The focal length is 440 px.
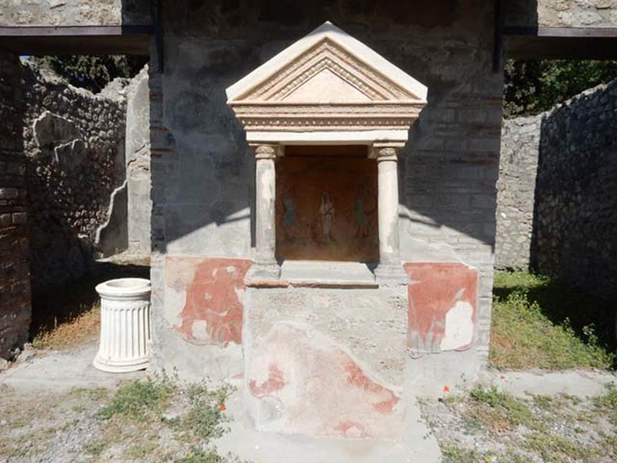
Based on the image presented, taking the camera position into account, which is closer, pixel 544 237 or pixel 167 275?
pixel 167 275

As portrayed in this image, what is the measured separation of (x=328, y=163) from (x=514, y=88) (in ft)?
42.7

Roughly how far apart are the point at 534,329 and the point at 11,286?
19.4 feet

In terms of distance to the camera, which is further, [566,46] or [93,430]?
[566,46]

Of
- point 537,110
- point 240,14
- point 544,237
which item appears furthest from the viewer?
point 537,110

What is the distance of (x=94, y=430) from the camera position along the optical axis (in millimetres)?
3354

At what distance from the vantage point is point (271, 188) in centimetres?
328

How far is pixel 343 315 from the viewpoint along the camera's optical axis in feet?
10.6

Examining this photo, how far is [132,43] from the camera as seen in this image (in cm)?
434

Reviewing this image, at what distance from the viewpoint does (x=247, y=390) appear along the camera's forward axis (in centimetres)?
331

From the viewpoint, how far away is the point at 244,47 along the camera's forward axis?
3.91 meters

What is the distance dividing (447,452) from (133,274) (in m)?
6.58

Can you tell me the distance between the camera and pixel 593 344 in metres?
4.83

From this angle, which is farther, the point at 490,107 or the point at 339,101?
the point at 490,107

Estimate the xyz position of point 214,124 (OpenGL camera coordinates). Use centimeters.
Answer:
(-85, 97, -397)

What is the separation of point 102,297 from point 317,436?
8.59ft

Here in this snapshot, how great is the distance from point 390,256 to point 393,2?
2.30 m

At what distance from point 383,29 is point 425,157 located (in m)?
1.19

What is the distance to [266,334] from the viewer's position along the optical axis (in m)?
3.25

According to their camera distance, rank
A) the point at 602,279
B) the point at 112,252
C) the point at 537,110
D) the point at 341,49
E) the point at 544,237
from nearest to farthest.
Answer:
the point at 341,49 < the point at 602,279 < the point at 544,237 < the point at 112,252 < the point at 537,110

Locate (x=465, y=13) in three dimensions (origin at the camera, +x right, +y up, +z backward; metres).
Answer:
(1.39, 1.92, -3.86)

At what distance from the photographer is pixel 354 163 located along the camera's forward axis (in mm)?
4020

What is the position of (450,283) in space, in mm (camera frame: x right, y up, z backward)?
(1299, -477, -4008)
